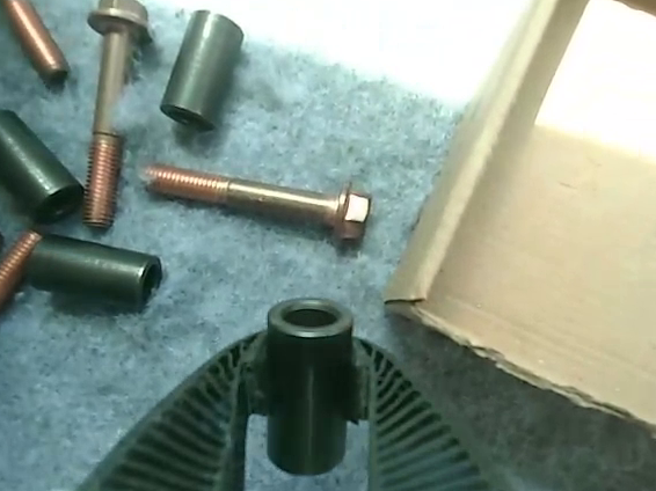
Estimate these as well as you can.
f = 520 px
depth from camera for the point at (169,68)
Measure in millimeters. A rough figure will do. Number only. Answer: 181
Is the black sleeve seen at (306,403) less than 70 millimetres out from the lens? (yes/no) Answer: No.
Please tell me the depth of the cardboard box seen at (497,170) as seen from the camera. Measure in millimeters. A rough figure will do. Number only. Answer: 176
Tell me how far into the scene the point at (508,24) sits, measured from the camera. Measure in millimeters. A rough figure will do. Number only. Answer: 184
